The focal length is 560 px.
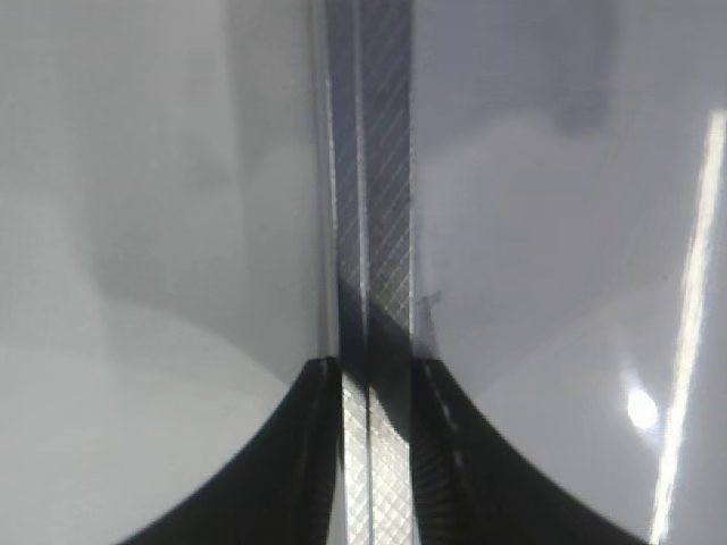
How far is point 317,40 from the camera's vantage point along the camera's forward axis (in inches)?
4.32

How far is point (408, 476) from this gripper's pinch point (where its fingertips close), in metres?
0.028

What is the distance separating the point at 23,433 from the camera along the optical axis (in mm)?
124

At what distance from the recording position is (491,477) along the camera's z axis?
0.075 meters

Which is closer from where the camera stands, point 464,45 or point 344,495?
point 464,45

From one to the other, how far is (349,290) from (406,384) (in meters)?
0.027

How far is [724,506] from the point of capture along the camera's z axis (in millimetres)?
165

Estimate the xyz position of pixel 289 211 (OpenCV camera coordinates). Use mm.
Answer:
(-16, -9, 121)

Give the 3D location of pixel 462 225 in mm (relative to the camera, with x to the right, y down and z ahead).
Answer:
(22, -6, 125)

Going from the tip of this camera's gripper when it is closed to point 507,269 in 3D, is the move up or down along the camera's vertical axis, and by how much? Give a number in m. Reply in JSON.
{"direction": "up", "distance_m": 0.028}

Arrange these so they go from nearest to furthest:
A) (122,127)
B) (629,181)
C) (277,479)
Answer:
(277,479) < (122,127) < (629,181)

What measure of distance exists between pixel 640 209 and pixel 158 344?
0.113m

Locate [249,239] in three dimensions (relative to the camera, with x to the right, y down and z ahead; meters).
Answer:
(-0.025, -0.003, 0.121)

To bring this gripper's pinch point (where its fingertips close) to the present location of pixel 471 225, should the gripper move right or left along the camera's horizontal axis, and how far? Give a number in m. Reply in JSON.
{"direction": "right", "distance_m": 0.022}

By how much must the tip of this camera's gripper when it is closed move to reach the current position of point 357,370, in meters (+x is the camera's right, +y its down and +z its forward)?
(-0.004, -0.006, 0.005)

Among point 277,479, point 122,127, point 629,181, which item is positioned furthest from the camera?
point 629,181

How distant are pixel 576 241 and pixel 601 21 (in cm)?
4.7

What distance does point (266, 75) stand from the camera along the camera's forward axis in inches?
4.41

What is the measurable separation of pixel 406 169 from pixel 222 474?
0.067 meters

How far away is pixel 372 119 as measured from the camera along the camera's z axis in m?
0.111

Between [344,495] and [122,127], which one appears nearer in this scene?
[122,127]

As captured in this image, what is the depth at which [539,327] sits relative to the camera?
13.6 centimetres

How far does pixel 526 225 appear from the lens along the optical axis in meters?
0.127

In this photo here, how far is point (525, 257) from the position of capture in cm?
12.9

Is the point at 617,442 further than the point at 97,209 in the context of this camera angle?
Yes

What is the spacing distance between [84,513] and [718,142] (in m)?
0.170
